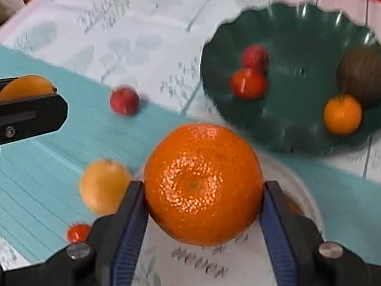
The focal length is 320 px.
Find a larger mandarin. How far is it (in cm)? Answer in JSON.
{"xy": [204, 184], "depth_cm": 10.5}
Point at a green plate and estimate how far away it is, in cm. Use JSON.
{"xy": [307, 40], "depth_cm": 40.2}
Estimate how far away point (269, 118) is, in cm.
33.5
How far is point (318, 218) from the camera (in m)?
0.268
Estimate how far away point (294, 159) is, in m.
0.309
